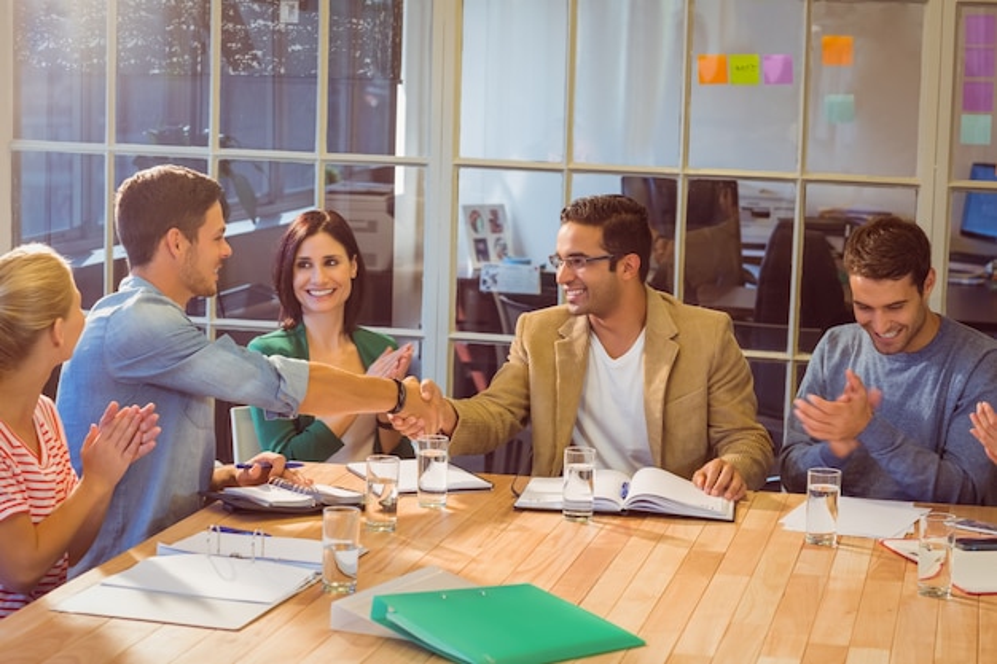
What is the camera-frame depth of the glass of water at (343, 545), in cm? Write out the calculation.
Opposite edges: (341, 506), (341, 593)
Real size parallel to the image plane ≈ 14.0 cm
Size in pixels = 593 - 506 = 87 px
Focal length ≈ 1510 px
Distance = focal length · real size / size in pixels = 1510 · 14.0 / 87 = 243.0 cm
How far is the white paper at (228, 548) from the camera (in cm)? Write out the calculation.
Opposite edges: (158, 543), (321, 560)
Real size parallel to the image plane ≈ 28.5 cm
Size in pixels = √((321 - 158)² + (560 - 543)²) = 164 px
Distance = focal length · real size / size in pixels = 1510 · 28.5 / 164 = 262.4 cm
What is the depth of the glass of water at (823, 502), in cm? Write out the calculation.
Opposite edges: (824, 467), (821, 545)
Real size parallel to the image plane ≈ 14.6 cm
Size in pixels = √((824 - 821)² + (545 - 467)²) = 78 px
Distance = focal length · real size / size in pixels = 1510 · 14.6 / 78 = 282.6 cm
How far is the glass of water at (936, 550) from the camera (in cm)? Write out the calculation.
Opposite edges: (937, 512), (933, 597)
Real size parallel to the image plane ≈ 14.3 cm
Size in pixels = √((937 - 933)² + (597 - 512)²) = 85 px
Distance = focal length · real size / size in pixels = 1510 · 14.3 / 85 = 254.0 cm
